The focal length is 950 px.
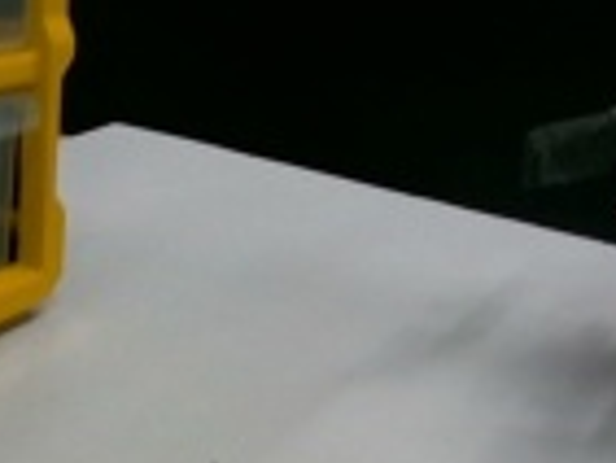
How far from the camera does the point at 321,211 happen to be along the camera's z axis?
0.62 metres

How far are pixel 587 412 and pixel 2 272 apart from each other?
261 millimetres

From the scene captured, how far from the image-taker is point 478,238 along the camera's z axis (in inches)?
24.31

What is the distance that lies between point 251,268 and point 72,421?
18.7 cm

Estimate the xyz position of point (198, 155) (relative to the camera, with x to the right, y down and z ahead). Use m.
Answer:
(-0.081, -0.056, 0.701)

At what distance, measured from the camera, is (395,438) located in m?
0.38

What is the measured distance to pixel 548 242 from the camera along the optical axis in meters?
0.63

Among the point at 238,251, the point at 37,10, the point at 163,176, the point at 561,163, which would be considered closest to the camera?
the point at 37,10

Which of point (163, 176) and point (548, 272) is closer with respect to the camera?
point (548, 272)

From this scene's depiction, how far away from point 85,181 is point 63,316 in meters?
0.20

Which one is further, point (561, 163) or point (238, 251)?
point (238, 251)

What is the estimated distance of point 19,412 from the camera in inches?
13.67

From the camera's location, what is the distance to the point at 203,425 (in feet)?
1.19

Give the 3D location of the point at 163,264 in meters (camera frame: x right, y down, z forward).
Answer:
(-0.077, 0.017, 0.503)

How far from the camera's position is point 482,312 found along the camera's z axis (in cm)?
51.2

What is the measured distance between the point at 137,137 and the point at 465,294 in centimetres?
30.5

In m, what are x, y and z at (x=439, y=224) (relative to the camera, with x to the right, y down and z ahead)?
(0.080, -0.003, 0.630)

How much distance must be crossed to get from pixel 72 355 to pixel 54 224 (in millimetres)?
62

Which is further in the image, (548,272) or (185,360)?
(548,272)

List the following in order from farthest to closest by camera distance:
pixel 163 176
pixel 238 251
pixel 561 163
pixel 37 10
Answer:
pixel 163 176, pixel 238 251, pixel 561 163, pixel 37 10

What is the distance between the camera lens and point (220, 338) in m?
0.43

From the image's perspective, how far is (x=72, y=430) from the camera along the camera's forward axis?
0.34 meters

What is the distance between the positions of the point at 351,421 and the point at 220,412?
0.175 feet
